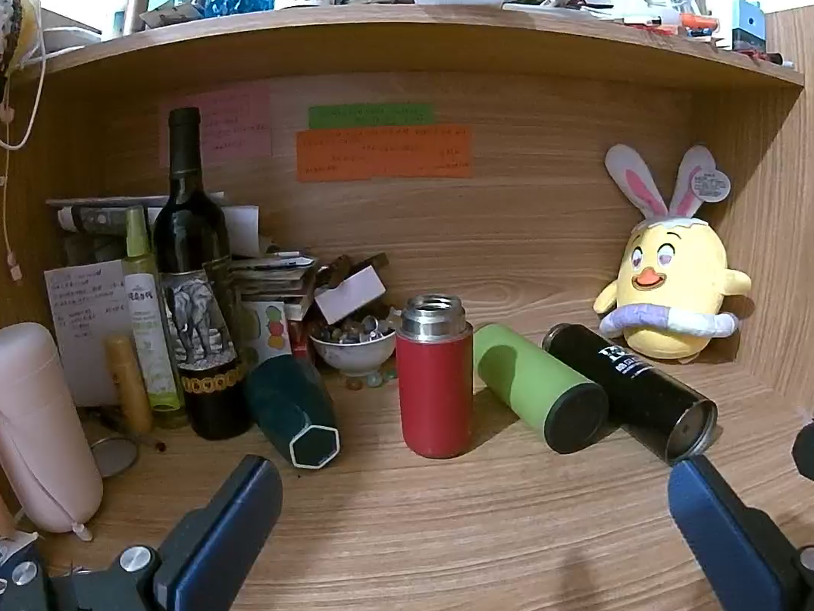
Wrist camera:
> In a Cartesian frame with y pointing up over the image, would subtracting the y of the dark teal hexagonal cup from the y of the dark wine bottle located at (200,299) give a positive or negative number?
positive
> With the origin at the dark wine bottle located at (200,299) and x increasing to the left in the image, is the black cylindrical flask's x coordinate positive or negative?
negative
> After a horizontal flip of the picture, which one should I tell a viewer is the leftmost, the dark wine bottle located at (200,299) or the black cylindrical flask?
the black cylindrical flask
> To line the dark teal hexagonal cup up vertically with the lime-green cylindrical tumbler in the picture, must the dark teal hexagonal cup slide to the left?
no
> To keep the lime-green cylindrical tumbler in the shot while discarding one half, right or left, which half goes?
left
